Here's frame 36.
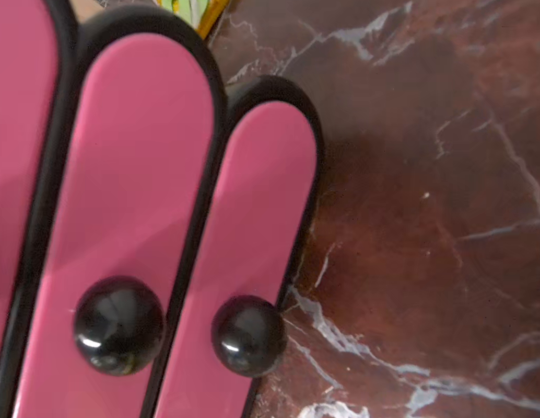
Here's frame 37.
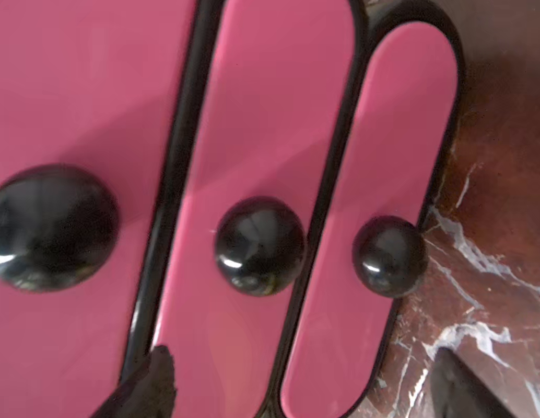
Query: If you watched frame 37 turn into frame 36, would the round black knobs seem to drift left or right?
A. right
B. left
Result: B
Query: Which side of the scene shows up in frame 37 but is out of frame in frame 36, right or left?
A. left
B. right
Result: A
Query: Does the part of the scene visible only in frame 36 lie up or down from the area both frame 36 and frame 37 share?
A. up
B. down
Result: A
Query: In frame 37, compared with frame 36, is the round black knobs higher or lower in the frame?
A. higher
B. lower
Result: A
